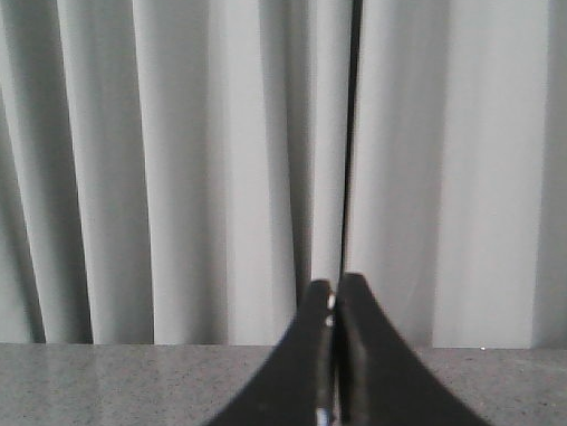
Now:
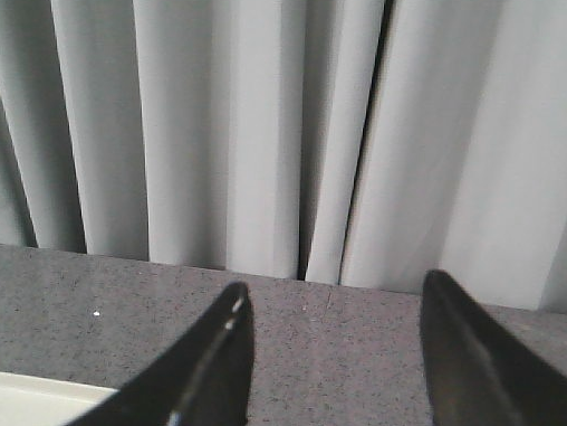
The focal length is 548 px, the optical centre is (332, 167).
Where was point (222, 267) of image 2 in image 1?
[225, 342]
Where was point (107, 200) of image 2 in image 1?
[115, 285]
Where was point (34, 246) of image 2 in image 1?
[42, 342]
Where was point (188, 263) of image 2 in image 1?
[192, 342]
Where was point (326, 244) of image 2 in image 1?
hidden
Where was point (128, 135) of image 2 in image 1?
[135, 220]
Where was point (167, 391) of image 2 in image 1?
on the gripper
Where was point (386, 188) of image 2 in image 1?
[372, 238]
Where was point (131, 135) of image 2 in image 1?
[137, 220]
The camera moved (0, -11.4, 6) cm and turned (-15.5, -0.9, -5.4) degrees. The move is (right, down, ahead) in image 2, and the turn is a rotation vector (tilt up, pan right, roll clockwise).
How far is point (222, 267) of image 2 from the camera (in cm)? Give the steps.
Same point in image 1: (225, 342)
Lens distortion: small
With the camera's turn undone = (225, 342) rotated by (15.5, 0.9, 5.4) degrees = (230, 178)
Parallax in y = 178 - 267 = -89 px
Pixels from centre = 178 - 167 = 11 px
Depth = (focal length * move down - pixels from centre * move ahead) / parallax = (548 * (-11.4) - 11 * 6) / (-89) = (-6247.2 - 66) / (-89) = -6313.2 / (-89) = 70.9 cm
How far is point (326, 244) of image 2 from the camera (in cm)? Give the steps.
Same point in image 1: hidden, so can't triangulate
Estimated depth ≈ 64.6 cm
